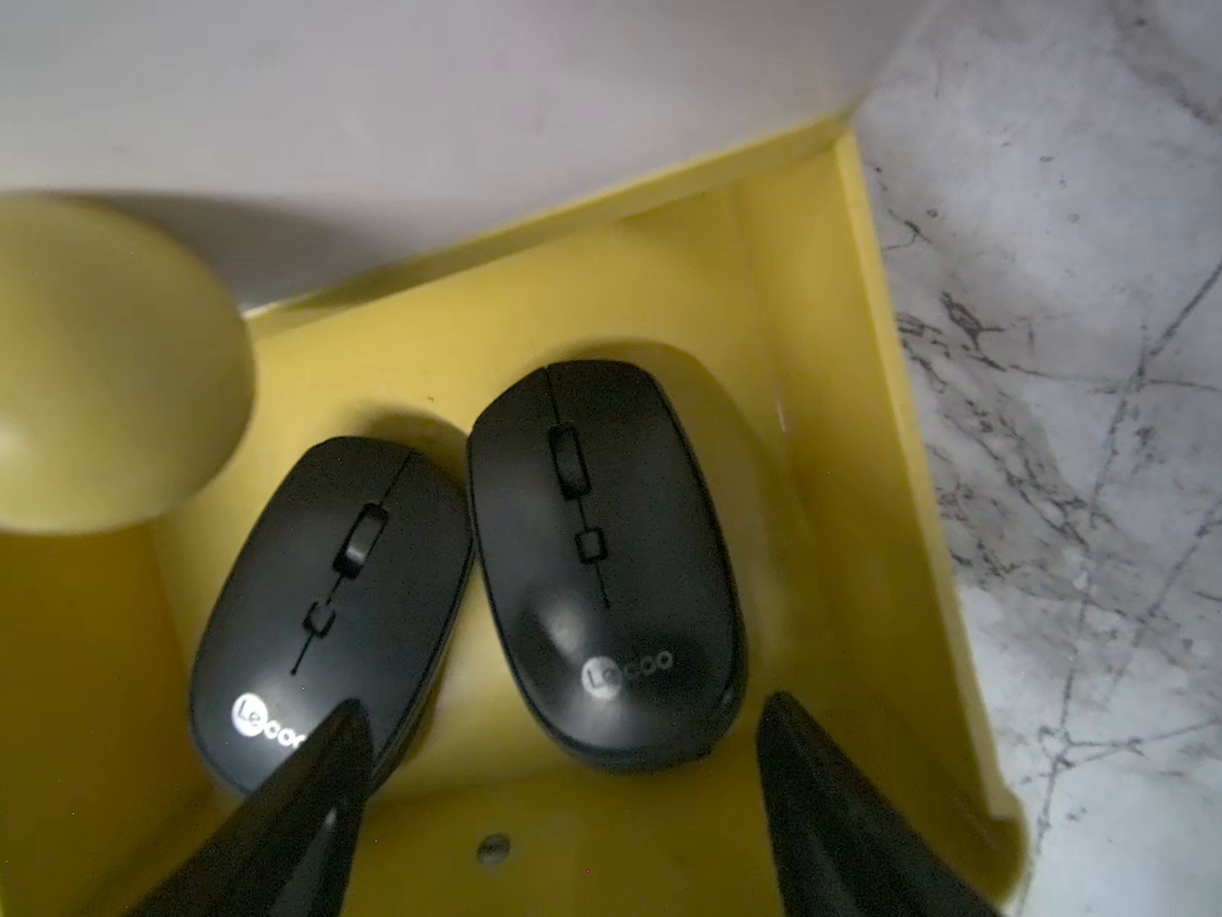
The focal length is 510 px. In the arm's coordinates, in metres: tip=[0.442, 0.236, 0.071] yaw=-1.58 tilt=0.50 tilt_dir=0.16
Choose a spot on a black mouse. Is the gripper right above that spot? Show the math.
Black mouse: pixel (606, 568)
Spot straight below the gripper: (567, 689)
Offset right in the picture ≈ 0.009 m
Offset up in the picture ≈ 0.025 m
Picture right, in the arm's axes = (cos(yaw), sin(yaw)) = (cos(-1.58), sin(-1.58)) = (-0.009, -1.000)
Picture up, in the arm's axes = (-sin(yaw), cos(yaw)) = (1.000, -0.009)
Move = offset right × picture right + offset up × picture up = 0.009 × (-0.009, -1.000) + 0.025 × (1.000, -0.009) = (0.025, -0.009) m
New position = tip + move = (0.442, 0.236) + (0.025, -0.009) = (0.467, 0.227) m
Length of the move = √(0.025² + (-0.009)²) = 0.027 m
Lined up (within 0.02 m)? 0.027 ≥ 0.02, so no
